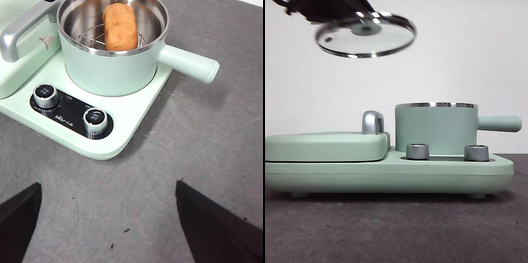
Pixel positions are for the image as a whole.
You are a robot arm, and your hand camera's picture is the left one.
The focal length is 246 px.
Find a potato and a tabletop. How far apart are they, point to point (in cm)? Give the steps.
Potato: at (120, 26), depth ≈ 34.5 cm
Tabletop: at (224, 142), depth ≈ 40.4 cm
Offset across the image ≈ 23.9 cm
Depth offset = 40.4 - 34.5 = 5.9 cm
Distance = √(offset across the image² + depth offset²) = √(23.9² + 5.9²) = 24.6 cm
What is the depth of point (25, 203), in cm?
10.1
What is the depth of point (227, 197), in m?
0.355
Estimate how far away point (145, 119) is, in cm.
42.5
